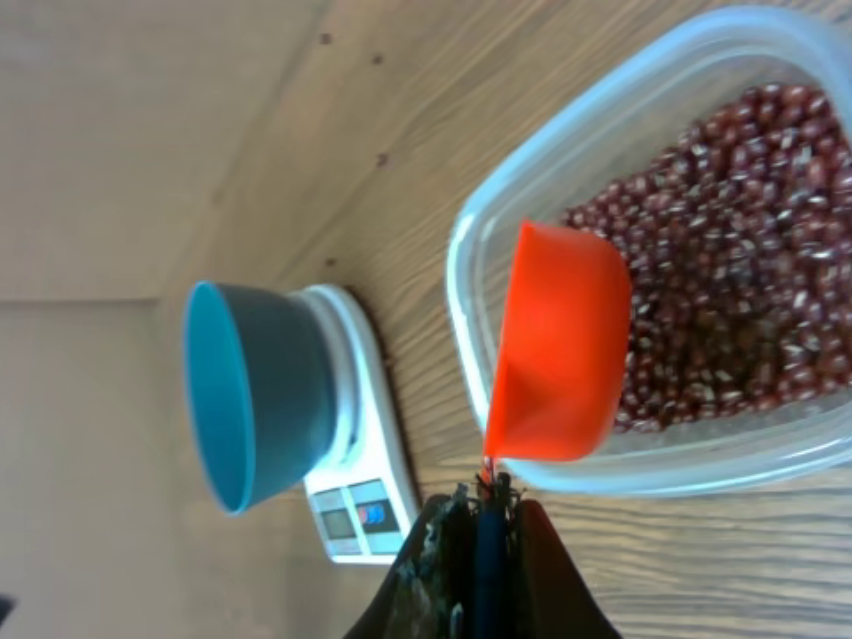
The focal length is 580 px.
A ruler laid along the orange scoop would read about 6 cm.
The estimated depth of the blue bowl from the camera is 35 cm.
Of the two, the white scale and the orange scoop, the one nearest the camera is the orange scoop.
